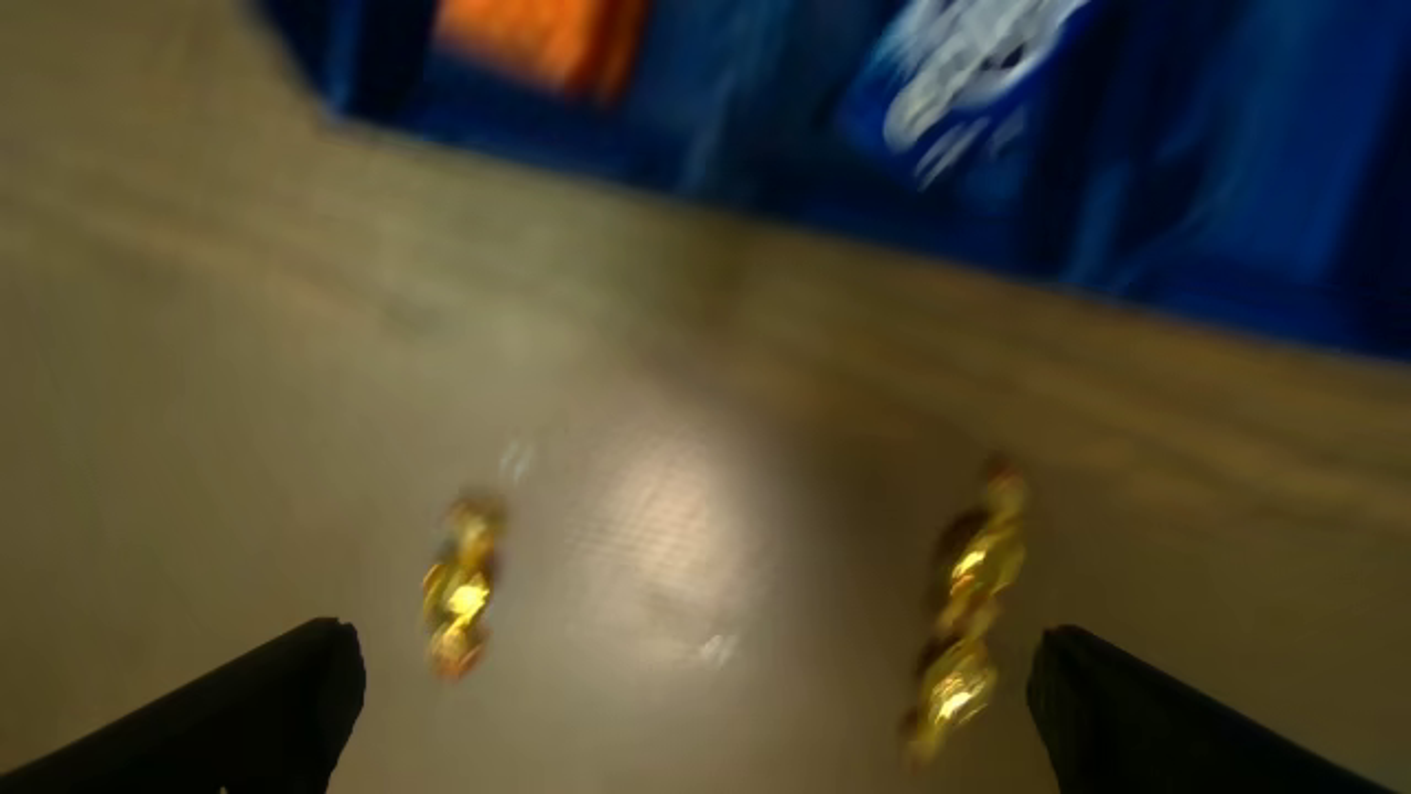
If you reflected this image in a mirror held along its side edge, would the reflection show the gold-wrapped candy at (457, 585) to the right or left of the blue mint pack?
right
For a person standing opposite the camera and facing it, which side of the gold-wrapped candy at (457, 585) is the blue mint pack on from their point of view, right or left?
left
Going from the bottom of the image toward the top, which do you get to later: the blue mint pack or the gold-wrapped candy at (457, 585)?
the blue mint pack
